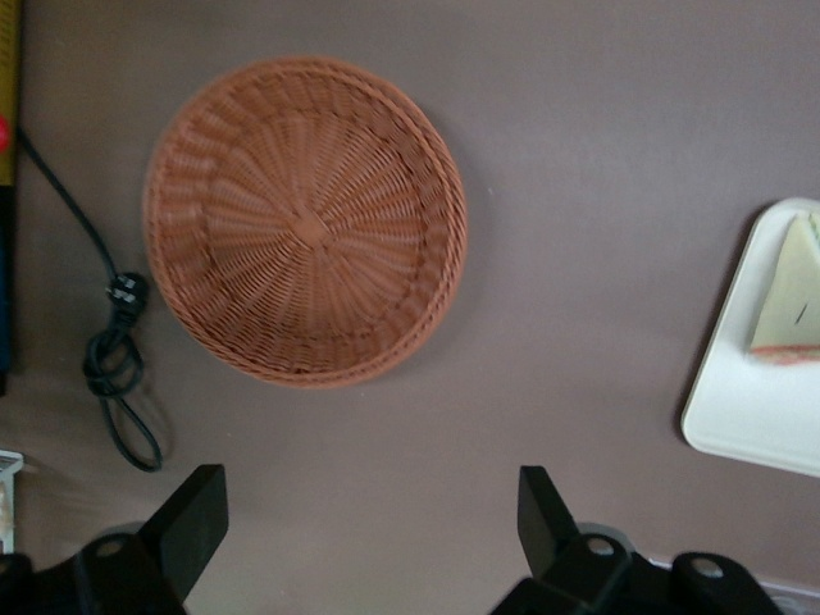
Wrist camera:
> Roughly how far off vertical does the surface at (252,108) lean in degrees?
34
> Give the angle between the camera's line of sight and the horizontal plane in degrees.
78
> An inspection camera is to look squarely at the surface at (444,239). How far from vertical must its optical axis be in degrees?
60
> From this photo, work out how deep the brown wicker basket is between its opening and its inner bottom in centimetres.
4.8
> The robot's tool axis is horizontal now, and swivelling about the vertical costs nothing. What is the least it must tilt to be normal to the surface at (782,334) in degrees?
73
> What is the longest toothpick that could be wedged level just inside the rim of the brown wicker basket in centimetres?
27.6
